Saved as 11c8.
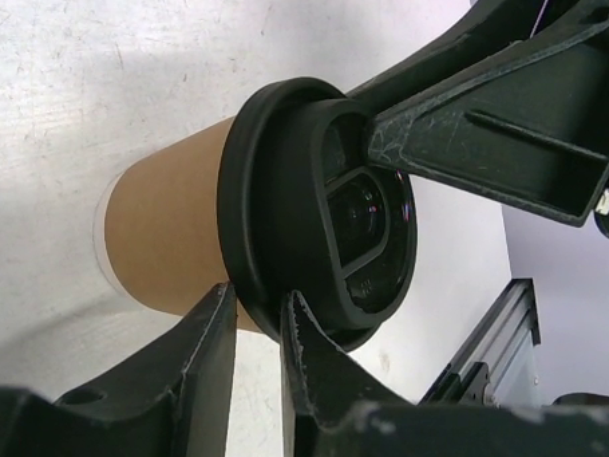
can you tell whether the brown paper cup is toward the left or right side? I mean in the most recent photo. left
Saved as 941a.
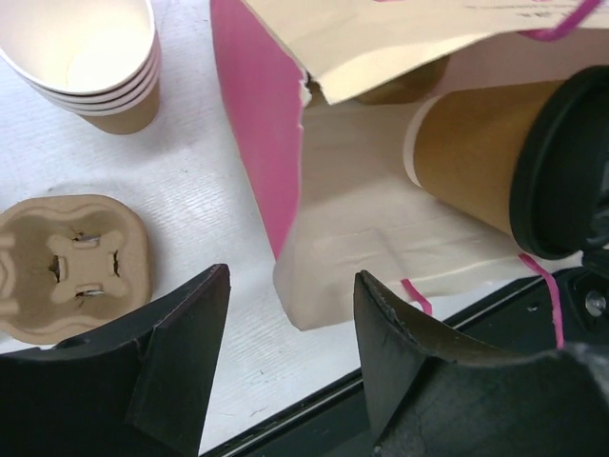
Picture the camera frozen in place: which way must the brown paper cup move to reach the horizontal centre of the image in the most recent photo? left
